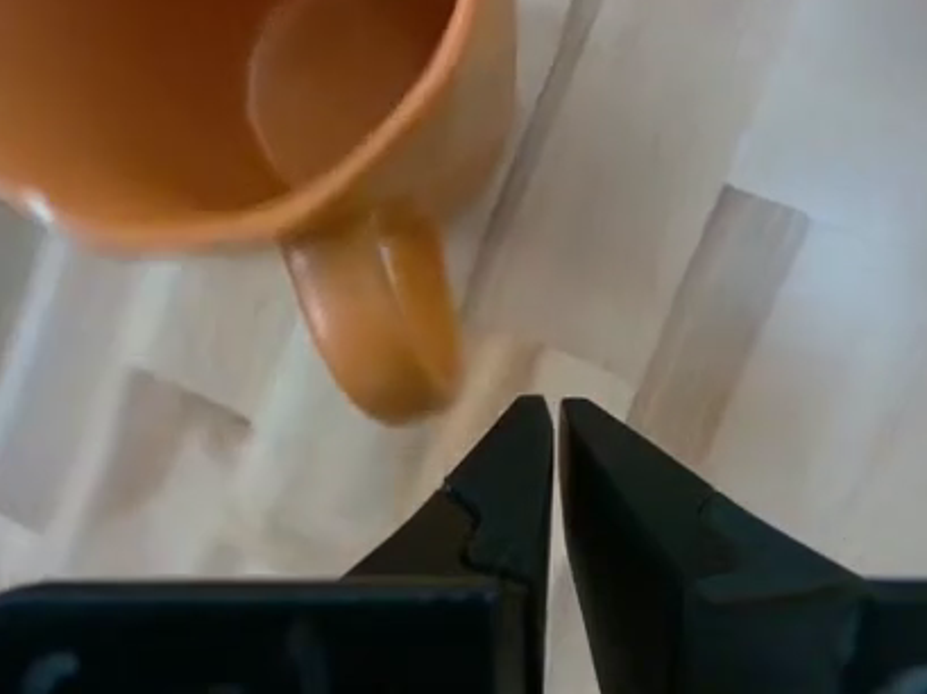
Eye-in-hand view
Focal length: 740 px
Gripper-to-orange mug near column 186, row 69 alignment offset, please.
Getting the TCP in line with the orange mug near column 186, row 69 takes 7.9 centimeters to the left and 4.8 centimeters up.
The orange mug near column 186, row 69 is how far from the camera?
The orange mug near column 186, row 69 appears at a camera distance of 16.6 centimeters.
